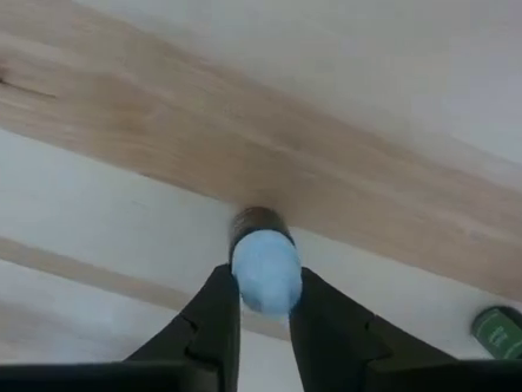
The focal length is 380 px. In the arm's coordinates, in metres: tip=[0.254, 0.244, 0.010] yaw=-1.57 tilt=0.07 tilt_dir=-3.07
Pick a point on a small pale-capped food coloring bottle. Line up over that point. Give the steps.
Small pale-capped food coloring bottle: at (263, 266)
Where the gripper would land: (263, 279)
Offset right in the picture ≈ -0.002 m
Offset up in the picture ≈ 0.013 m
Picture right, in the arm's axes = (cos(yaw), sin(yaw)) = (cos(-1.57), sin(-1.57)) = (0.001, -1.000)
Picture up, in the arm's axes = (-sin(yaw), cos(yaw)) = (1.000, 0.001)
Move = offset right × picture right + offset up × picture up = -0.002 × (0.001, -1.000) + 0.013 × (1.000, 0.001) = (0.013, 0.002) m
New position = tip + move = (0.254, 0.244) + (0.013, 0.002) = (0.267, 0.246) m
Distance to move = √(0.013² + 0.002²) = 0.013 m
Lined up before moving (within 0.02 m)? 0.013 < 0.02, so yes
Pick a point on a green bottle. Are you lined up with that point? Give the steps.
Green bottle: at (508, 333)
Where the gripper would land: (263, 279)
Offset right in the picture ≈ 0.086 m
Offset up in the picture ≈ -0.029 m
Picture right, in the arm's axes = (cos(yaw), sin(yaw)) = (cos(-1.57), sin(-1.57)) = (0.001, -1.000)
Picture up, in the arm's axes = (-sin(yaw), cos(yaw)) = (1.000, 0.001)
Move = offset right × picture right + offset up × picture up = 0.086 × (0.001, -1.000) + (-0.029) × (1.000, 0.001) = (-0.029, -0.086) m
New position = tip + move = (0.254, 0.244) + (-0.029, -0.086) = (0.225, 0.158) m
Distance to move = √((-0.029)² + (-0.086)²) = 0.091 m
Lined up (within 0.02 m)? 0.091 ≥ 0.02, so no
